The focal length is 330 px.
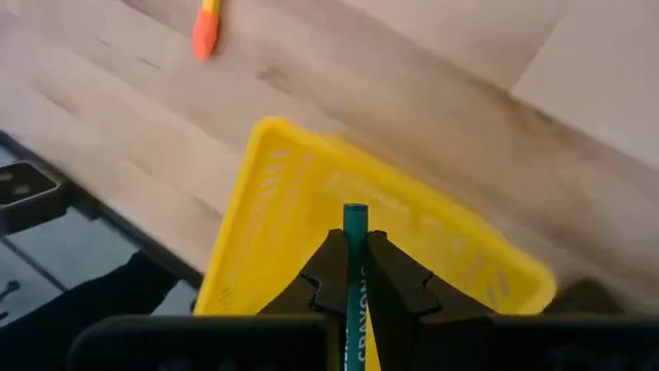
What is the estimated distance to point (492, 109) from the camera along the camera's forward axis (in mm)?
141

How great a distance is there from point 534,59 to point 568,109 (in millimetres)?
24

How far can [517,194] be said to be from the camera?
14.8 cm

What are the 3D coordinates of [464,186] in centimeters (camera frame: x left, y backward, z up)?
(-6.5, -15.5, 0.1)

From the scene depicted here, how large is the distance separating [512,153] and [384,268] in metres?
0.098

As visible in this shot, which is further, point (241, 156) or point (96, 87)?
point (96, 87)

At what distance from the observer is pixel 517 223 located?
5.96 inches

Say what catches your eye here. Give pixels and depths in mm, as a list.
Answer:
- green crayon (355, 270): 97 mm

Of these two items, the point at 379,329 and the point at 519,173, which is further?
the point at 519,173

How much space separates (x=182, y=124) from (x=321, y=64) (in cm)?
10.0

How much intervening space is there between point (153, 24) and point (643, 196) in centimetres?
25.3

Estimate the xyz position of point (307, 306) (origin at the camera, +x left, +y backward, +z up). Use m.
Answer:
(0.003, -0.061, -0.022)

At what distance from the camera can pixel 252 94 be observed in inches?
7.16

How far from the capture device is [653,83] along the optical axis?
120mm

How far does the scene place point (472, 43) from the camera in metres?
0.137

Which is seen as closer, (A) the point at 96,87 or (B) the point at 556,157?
(B) the point at 556,157

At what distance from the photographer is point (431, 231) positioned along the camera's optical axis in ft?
0.520

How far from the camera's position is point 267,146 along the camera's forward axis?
0.130 metres
